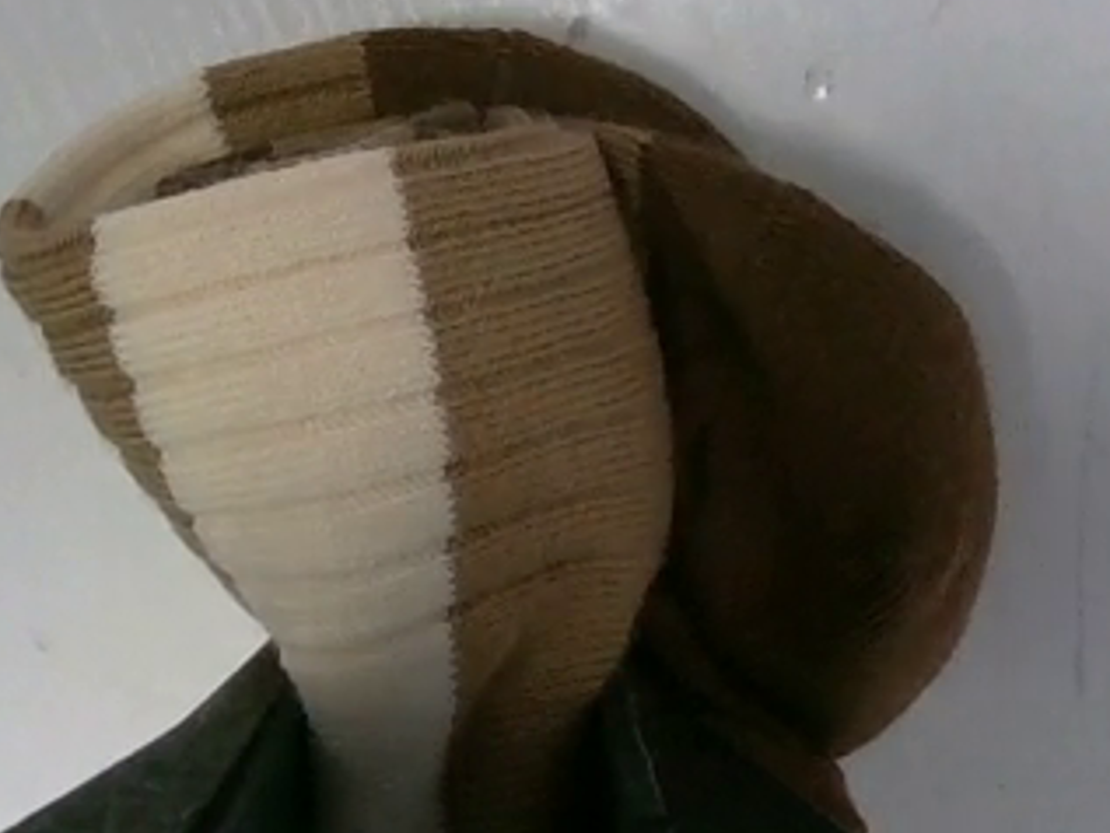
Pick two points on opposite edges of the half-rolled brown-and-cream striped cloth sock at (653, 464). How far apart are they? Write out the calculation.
Physical size ≈ 6.3 cm
Endpoints: (273, 636), (963, 326)
Size in pixels = √((963 - 273)² + (636 - 326)²) = 756 px
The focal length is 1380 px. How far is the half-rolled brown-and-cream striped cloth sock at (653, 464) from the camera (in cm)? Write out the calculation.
Distance = focal length × physical size / size in pixels = 1380 × 6.3 / 756 = 11.5 cm
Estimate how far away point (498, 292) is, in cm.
10.6
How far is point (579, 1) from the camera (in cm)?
13.4
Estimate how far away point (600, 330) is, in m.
0.11
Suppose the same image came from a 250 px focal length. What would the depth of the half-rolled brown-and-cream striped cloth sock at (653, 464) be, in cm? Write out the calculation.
Distance = focal length × physical size / size in pixels = 250 × 6.3 / 756 = 2.1 cm
